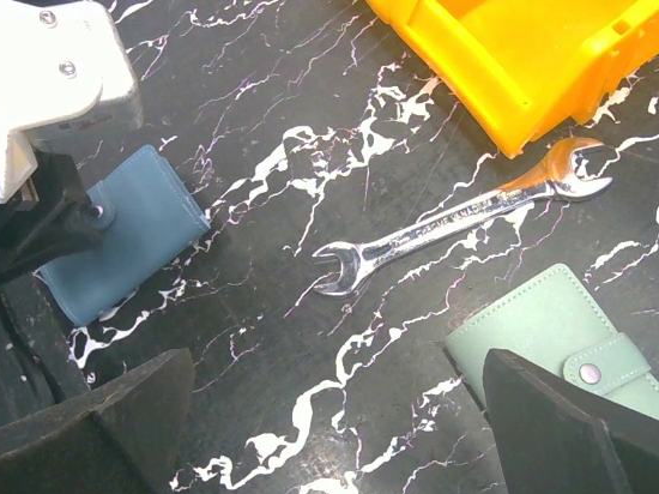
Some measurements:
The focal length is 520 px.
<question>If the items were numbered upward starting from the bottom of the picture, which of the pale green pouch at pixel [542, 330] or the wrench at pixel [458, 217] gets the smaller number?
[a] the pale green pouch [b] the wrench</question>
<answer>[a]</answer>
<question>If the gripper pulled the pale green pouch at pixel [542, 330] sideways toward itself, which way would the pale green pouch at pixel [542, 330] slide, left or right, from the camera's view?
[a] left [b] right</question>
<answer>[a]</answer>
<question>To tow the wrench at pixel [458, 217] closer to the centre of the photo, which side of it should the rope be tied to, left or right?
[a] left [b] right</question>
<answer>[a]</answer>
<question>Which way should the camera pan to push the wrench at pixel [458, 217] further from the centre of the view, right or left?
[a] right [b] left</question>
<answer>[b]</answer>
